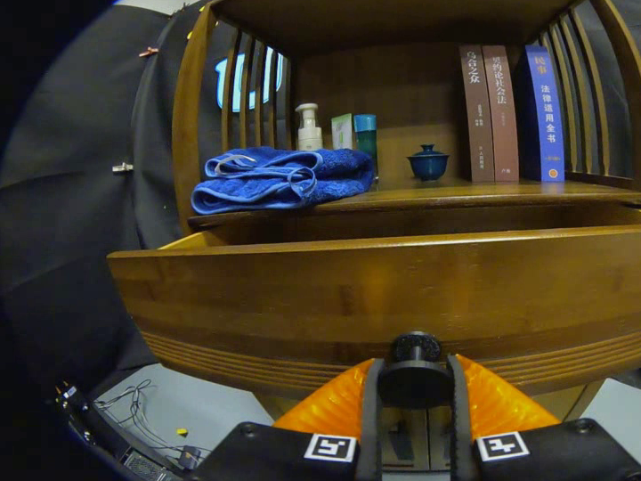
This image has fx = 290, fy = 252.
The teal box at (367, 134) lies at roughly 45.9 cm from the camera.
The wooden drawer at (419, 287) lies at roughly 14.2 cm from the camera.
The pump bottle at (308, 128) lies at roughly 49.1 cm from the camera.
The folded blue towel at (283, 178) lies at roughly 28.1 cm from the camera.
The small blue lidded cup at (427, 161) lies at roughly 43.5 cm from the camera.
Point (442, 291) lies at roughly 13.8 cm from the camera.
Of the two, point (597, 307) and point (220, 292), the farther is point (220, 292).
As for point (524, 260) and point (178, 163), the farther away is point (178, 163).
